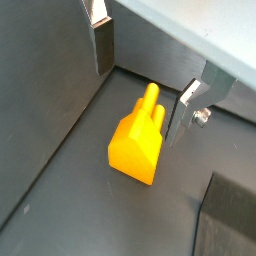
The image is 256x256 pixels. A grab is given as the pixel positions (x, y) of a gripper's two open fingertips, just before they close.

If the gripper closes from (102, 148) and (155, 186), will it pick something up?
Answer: No

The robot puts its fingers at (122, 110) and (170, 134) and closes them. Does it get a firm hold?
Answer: No

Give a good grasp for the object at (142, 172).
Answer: [[111, 130], [163, 158]]

